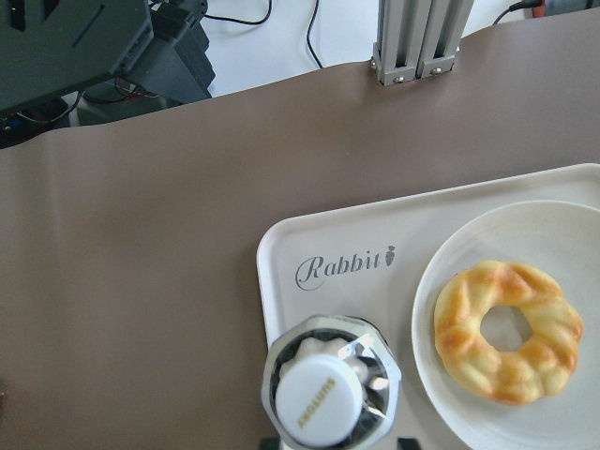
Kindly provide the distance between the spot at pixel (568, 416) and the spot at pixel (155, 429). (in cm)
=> Just about 32.7 cm.
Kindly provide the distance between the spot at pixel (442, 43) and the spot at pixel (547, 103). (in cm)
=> Just about 10.6 cm.
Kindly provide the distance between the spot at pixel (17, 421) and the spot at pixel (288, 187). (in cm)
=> Just about 32.1 cm.
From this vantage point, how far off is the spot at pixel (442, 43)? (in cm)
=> Close to 34.8 cm.
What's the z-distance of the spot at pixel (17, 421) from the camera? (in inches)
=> Roughly 15.2 in.
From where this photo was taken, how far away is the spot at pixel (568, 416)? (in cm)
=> Depth: 31.9 cm.
